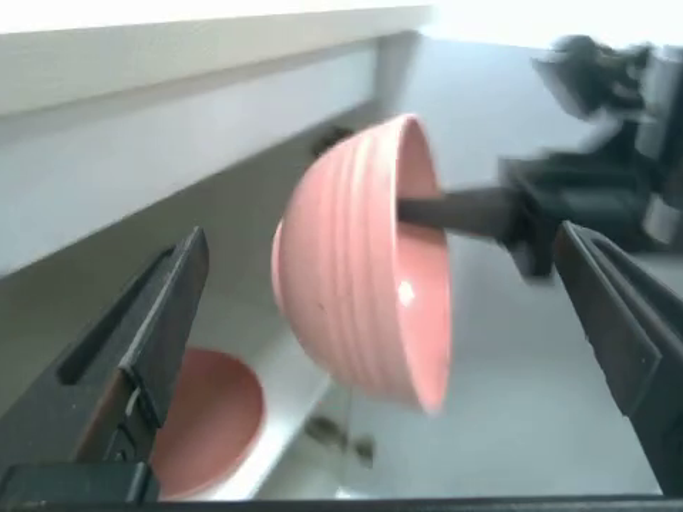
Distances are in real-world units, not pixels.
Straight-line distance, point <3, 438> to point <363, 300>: 6.2 inches.
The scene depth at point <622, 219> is 9.4 inches.
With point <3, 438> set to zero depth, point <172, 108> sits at 5.7 inches.
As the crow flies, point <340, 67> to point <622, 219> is 8.9 inches.
